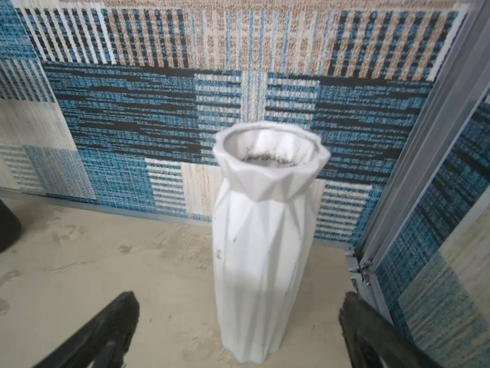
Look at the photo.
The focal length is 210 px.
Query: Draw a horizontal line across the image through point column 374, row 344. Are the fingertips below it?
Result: No
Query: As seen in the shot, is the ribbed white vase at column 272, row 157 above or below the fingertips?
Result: Above
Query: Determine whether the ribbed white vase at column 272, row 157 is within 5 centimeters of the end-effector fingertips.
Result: No
